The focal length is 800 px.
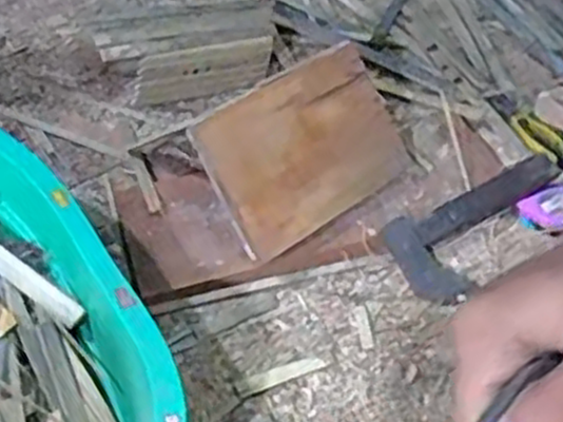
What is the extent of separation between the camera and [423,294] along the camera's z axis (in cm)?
105.6

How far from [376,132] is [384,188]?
0.261 ft

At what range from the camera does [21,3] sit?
1.60 m

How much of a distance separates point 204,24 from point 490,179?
1.714ft

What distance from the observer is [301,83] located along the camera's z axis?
1074 millimetres

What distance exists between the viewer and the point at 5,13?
1.57 metres

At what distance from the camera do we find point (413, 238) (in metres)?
1.08

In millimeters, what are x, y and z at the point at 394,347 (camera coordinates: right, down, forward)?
(137, 167, 1005)

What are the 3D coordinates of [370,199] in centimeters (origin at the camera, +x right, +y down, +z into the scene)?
(12.0, -1.5, 111.6)

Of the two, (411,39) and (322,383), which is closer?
(322,383)

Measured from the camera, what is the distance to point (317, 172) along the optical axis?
3.540ft

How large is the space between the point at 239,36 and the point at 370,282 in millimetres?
502

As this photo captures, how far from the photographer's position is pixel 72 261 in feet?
3.15

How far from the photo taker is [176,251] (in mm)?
1077

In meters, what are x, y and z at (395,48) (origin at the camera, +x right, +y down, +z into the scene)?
(0.199, -0.287, 1.434)

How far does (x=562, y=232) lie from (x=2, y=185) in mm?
740

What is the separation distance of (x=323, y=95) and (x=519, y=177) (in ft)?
0.99

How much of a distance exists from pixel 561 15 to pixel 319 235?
0.72 metres

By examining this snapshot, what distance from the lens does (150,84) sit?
1302mm
